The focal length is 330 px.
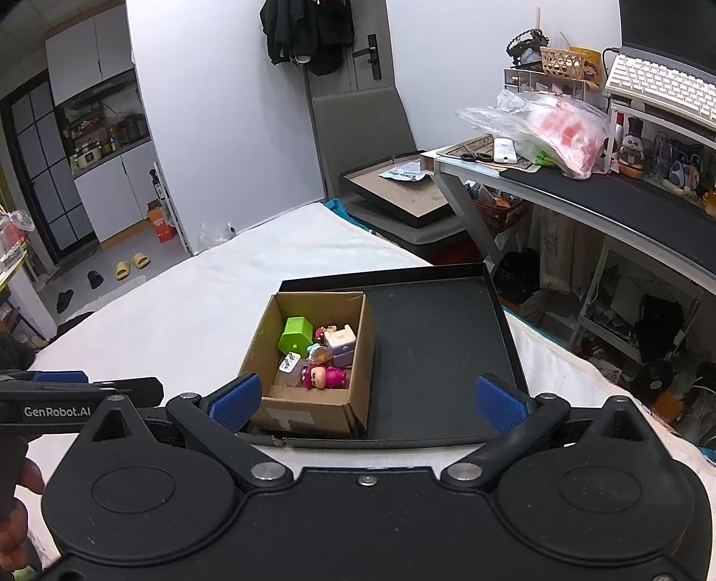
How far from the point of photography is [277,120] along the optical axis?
5.375 feet

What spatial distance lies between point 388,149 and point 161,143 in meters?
1.175

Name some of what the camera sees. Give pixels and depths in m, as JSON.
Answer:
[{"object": "green block", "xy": [296, 335], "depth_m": 0.500}, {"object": "white charger", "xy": [290, 364], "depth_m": 0.466}, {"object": "cluttered desk", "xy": [604, 192], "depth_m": 0.424}, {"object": "small cardboard box", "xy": [313, 411], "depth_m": 0.369}, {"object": "white cloth table", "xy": [188, 304], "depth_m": 0.702}, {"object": "shallow black tray", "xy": [439, 335], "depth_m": 0.543}]

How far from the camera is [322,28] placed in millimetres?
1095

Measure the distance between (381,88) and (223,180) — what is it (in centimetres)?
101.2

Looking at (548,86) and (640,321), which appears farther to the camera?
(640,321)

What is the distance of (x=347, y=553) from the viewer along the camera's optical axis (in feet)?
0.125

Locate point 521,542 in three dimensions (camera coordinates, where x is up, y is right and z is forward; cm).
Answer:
(-3.8, 2.4, 3.7)

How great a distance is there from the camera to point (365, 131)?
1.087 m

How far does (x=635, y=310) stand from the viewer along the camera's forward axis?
0.686 m

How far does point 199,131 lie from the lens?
1.425 metres

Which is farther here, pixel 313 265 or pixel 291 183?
pixel 291 183

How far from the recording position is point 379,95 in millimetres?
1083

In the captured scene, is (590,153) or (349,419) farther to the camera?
(590,153)

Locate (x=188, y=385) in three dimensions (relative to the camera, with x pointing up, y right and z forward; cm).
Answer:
(-15.5, -31.6, 51.2)

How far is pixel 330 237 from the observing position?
839mm

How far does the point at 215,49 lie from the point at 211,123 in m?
0.420

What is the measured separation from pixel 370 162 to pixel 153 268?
1567mm
